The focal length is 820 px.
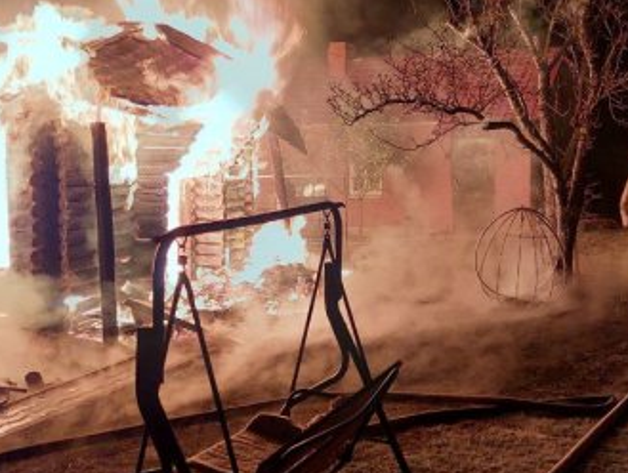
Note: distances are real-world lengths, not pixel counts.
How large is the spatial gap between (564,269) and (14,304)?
7.26 meters

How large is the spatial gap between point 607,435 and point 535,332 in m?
3.54

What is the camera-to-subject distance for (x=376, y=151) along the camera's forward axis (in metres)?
19.0

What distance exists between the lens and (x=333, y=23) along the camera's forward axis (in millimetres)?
20221

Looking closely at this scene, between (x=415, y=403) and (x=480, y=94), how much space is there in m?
6.76

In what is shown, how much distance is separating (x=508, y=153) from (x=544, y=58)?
9.43 meters

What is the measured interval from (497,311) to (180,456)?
7.85 metres

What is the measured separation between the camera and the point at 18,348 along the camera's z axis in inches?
425

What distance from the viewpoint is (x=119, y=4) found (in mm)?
11915

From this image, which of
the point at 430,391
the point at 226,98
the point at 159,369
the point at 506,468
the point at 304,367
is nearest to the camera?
the point at 159,369

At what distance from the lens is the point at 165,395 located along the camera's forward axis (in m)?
8.01

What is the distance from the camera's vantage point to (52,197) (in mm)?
11302

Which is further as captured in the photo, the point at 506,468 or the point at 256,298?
the point at 256,298

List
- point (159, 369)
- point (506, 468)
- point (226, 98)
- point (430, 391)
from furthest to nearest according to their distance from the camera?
point (226, 98)
point (430, 391)
point (506, 468)
point (159, 369)

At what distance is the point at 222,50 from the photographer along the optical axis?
12375 millimetres

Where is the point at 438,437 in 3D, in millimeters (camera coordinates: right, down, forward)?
(884, 1413, 5777)

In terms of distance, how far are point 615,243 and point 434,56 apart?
7.35 meters

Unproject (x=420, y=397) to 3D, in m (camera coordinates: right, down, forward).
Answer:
(0.87, 1.29, 6.59)

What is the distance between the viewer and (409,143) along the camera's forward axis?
19.6 metres

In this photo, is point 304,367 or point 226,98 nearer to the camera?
point 304,367

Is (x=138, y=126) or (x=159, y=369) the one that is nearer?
(x=159, y=369)

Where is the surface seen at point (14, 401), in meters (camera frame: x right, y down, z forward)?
(-2.86, 1.58, 8.41)

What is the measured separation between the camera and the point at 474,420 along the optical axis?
6.11 metres
